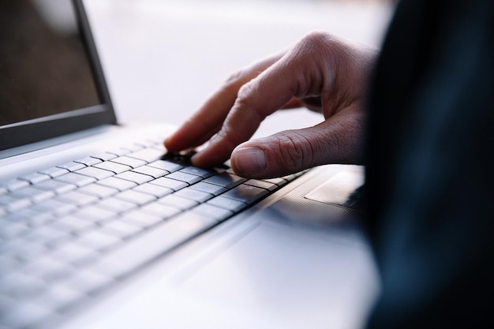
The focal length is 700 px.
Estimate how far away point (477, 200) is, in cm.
25.7
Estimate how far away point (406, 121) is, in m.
0.259
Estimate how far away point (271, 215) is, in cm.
36.5
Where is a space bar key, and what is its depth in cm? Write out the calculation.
Location: (153, 244)
Endpoints: (98, 271), (211, 219)
Span in pixels = √((211 − 98)² + (271 − 219)²) = 124 px
Real span ≈ 5.8 cm
Depth = focal length × real span ÷ span in pixels = 700 × 5.8 ÷ 124 = 32.7 cm
